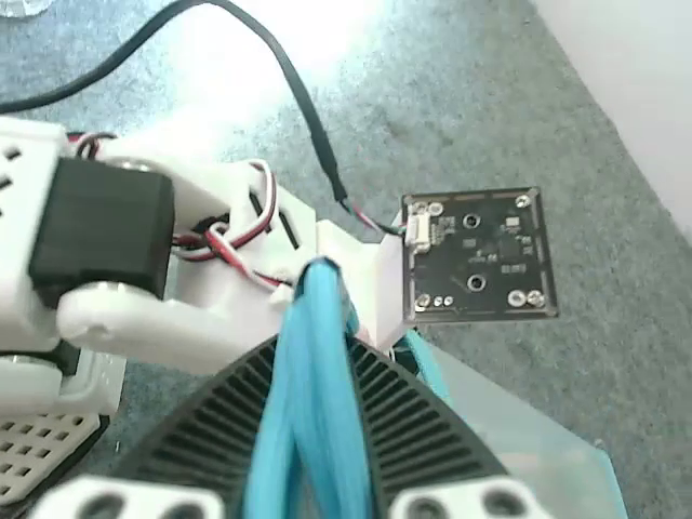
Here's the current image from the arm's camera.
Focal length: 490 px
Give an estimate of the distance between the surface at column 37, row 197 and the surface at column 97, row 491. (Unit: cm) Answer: 7.9 cm
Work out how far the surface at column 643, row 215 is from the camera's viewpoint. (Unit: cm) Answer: 46.4 cm
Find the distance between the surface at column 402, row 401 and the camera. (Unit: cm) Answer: 10.2 cm
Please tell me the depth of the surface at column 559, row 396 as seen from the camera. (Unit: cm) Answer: 35.8 cm
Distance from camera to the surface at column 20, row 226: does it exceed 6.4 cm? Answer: yes
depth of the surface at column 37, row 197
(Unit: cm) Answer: 11.9 cm
